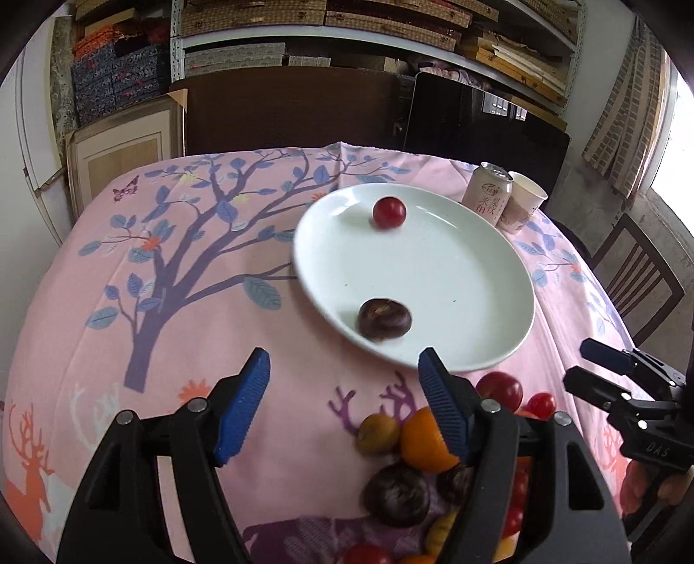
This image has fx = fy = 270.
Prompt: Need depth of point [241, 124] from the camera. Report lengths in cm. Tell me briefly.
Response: Point [241, 124] is at a depth of 82.2 centimetres.

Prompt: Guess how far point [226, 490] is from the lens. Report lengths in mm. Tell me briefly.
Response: Point [226, 490] sits 124 millimetres from the camera.

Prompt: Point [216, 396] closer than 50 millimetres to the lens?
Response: No

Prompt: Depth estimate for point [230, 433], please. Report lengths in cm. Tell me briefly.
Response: Looking through the camera, point [230, 433] is about 6.7 centimetres away.

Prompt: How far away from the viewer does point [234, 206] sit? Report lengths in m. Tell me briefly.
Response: The estimated depth of point [234, 206] from the camera is 0.318 metres.

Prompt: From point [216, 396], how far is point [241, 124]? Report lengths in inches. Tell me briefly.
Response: The direct distance between point [216, 396] and point [241, 124] works out to 41.1 inches.

